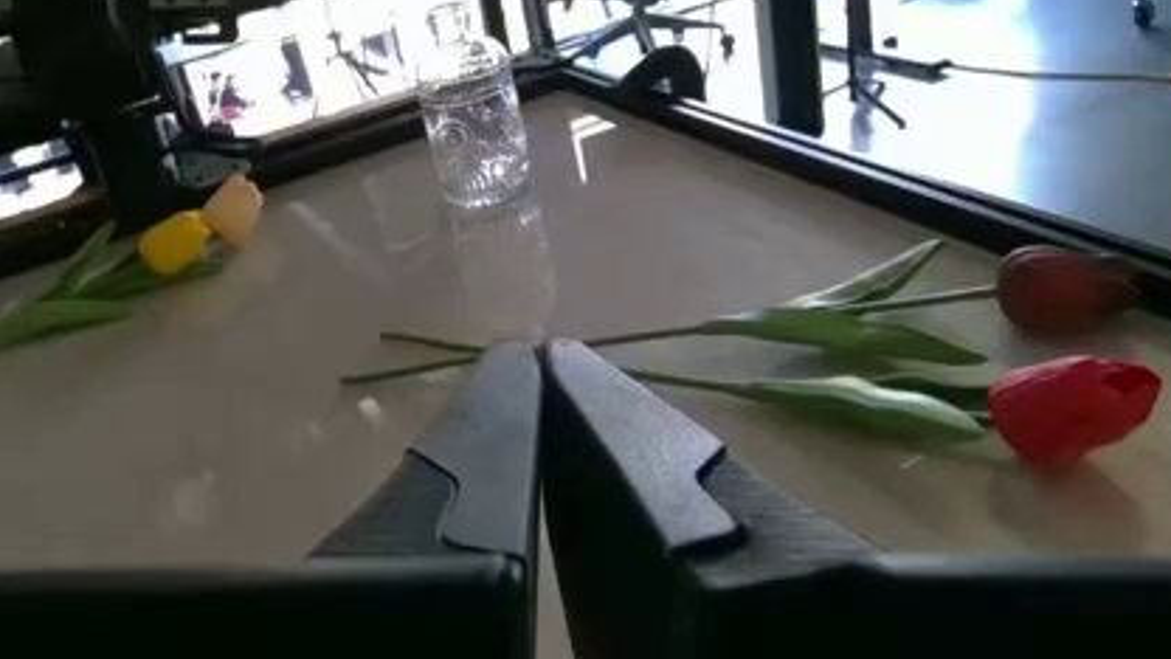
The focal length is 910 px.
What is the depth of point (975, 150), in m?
2.452
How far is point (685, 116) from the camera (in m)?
0.649
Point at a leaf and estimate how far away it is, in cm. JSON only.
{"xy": [831, 330], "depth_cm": 37.3}
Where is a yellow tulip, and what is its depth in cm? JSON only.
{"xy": [175, 237], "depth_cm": 59.1}
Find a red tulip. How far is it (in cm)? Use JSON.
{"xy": [1071, 404], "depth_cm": 27.8}
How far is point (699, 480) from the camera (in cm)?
7.0
